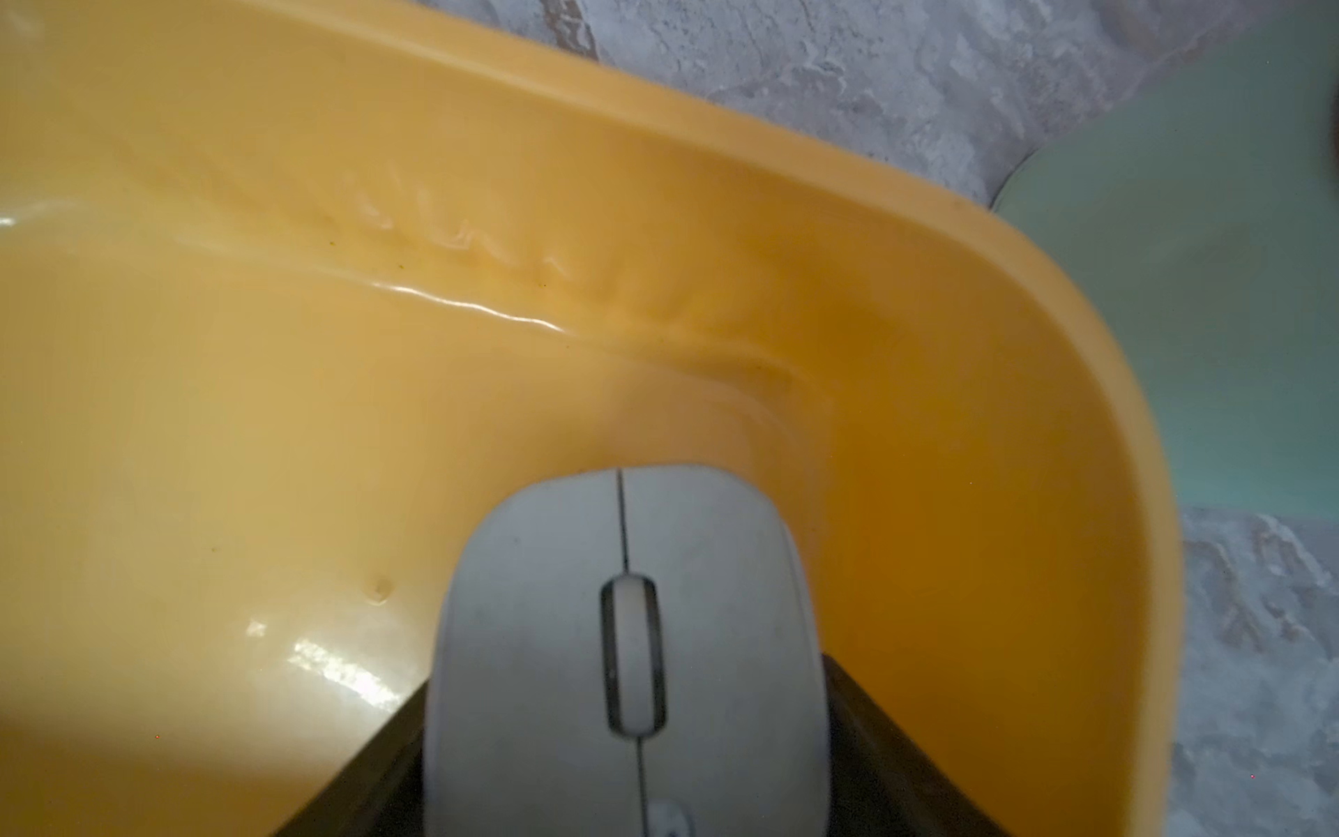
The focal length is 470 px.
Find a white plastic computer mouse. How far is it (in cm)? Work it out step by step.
Location: (607, 582)
Opposite edges: (436, 651), (819, 651)
Span in the image = 819 - 436 = 383 px
True span ≈ 5.7 cm
Depth = focal length · true span / span in the image = 470 · 5.7 / 383 = 7.0 cm
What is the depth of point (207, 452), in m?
0.104
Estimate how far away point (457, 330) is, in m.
0.111
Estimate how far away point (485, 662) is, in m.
0.067
